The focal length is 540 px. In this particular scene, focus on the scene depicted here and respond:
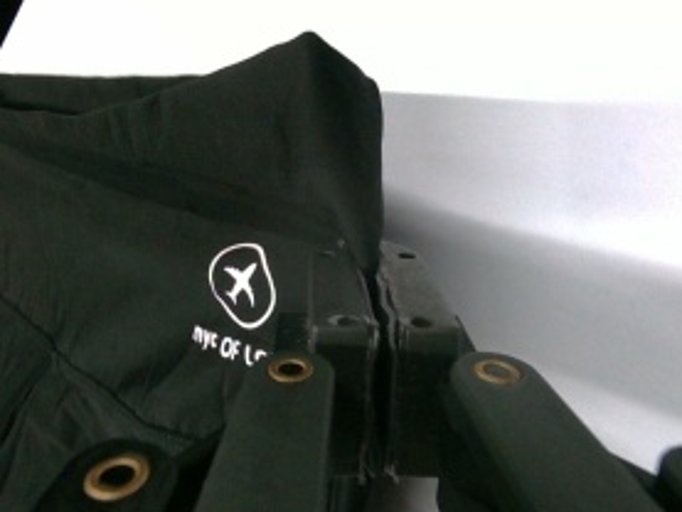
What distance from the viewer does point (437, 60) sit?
0.172 metres

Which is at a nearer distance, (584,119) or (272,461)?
(272,461)

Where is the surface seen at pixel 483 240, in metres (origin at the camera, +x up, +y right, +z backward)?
(0.004, 0.037, -0.142)

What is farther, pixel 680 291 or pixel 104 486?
pixel 680 291

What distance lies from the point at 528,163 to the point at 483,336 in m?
0.046

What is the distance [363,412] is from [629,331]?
0.221 ft

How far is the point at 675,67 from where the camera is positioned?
0.419 ft

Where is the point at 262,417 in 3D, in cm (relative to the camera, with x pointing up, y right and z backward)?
(-1.8, -0.9, -6.1)

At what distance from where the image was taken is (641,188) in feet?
0.406

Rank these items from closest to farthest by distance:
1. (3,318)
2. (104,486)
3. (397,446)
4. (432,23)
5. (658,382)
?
1. (104,486)
2. (397,446)
3. (658,382)
4. (432,23)
5. (3,318)

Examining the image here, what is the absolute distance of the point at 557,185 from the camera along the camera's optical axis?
0.135 metres

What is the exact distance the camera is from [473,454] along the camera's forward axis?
0.062 m

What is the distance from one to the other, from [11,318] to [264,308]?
0.201m

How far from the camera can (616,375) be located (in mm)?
115

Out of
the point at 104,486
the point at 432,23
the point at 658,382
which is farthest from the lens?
the point at 432,23

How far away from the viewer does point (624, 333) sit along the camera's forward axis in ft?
0.381

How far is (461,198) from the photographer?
0.150 meters

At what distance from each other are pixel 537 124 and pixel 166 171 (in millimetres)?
136

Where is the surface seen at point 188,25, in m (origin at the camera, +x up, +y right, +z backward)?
(0.126, -0.084, -0.285)

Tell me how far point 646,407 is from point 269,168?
0.392 ft

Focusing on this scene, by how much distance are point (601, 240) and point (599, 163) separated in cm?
2.0

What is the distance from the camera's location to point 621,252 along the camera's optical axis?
0.122m

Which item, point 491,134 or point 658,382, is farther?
point 491,134
